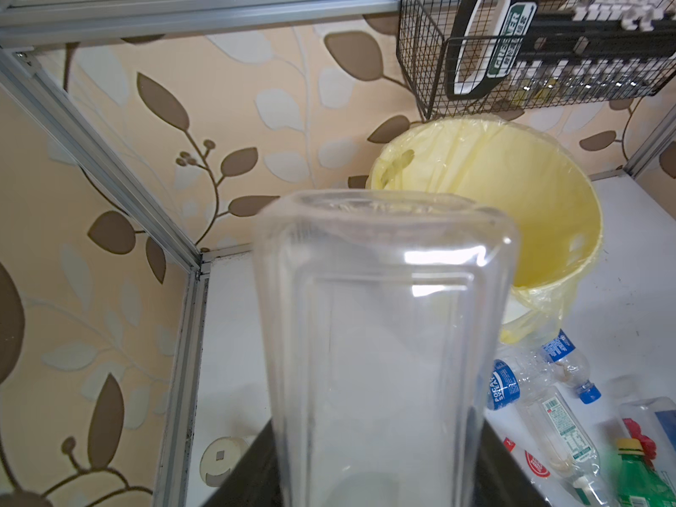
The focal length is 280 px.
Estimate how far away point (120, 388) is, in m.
0.414
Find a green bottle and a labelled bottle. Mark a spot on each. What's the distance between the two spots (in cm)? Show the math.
Green bottle: pixel (645, 490), depth: about 37.1 cm
Labelled bottle: pixel (569, 358), depth: about 45.9 cm
Offset in the image plane: about 13.8 cm
Depth offset = 45.9 - 37.1 = 8.8 cm
Total distance = sqrt(offset in the image plane^2 + depth offset^2) = sqrt(13.8^2 + 8.8^2) = 16.4 cm
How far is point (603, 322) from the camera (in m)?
0.539
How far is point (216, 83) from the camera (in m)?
0.418
